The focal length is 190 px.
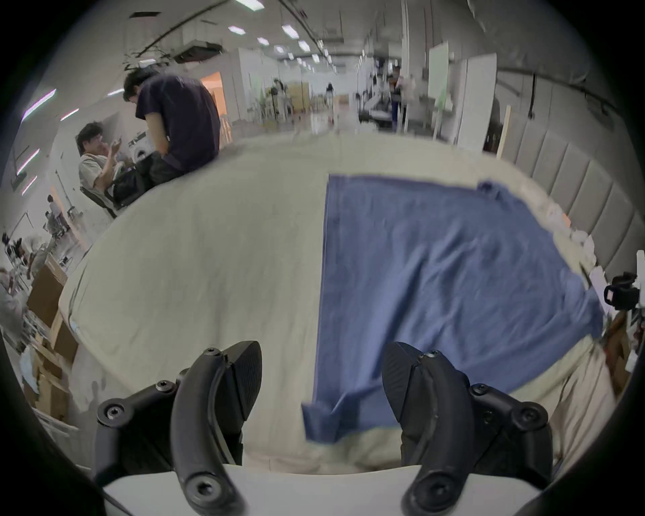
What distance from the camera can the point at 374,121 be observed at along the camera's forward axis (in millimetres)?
3116

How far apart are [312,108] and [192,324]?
7.148 m

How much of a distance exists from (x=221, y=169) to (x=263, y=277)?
0.561 m

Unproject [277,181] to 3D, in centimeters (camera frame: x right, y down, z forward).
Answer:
(-11.1, -19.1, 44.0)

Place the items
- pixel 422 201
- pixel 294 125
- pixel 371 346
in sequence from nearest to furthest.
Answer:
pixel 371 346, pixel 422 201, pixel 294 125

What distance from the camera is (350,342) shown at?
0.596 feet

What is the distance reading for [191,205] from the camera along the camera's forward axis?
40.1cm

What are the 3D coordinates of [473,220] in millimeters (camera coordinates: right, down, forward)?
(317, -82, 315)

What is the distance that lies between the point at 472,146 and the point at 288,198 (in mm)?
3292

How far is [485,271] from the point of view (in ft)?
0.740

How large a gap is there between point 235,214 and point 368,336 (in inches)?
12.70

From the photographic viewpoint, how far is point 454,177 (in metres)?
0.472

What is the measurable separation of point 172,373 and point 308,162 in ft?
1.892

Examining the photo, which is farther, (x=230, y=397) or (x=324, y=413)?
(x=324, y=413)

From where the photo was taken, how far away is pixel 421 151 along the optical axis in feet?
2.118

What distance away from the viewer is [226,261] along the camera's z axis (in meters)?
0.262

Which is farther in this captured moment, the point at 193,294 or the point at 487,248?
the point at 487,248

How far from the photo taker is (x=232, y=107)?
4723 mm

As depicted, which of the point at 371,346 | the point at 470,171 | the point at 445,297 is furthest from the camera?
the point at 470,171

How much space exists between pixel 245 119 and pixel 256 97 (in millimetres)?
892

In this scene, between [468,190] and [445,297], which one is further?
[468,190]

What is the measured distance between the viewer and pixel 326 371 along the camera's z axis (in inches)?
6.38

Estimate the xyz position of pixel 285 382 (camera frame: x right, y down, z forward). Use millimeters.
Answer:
(-35, 117, 155)
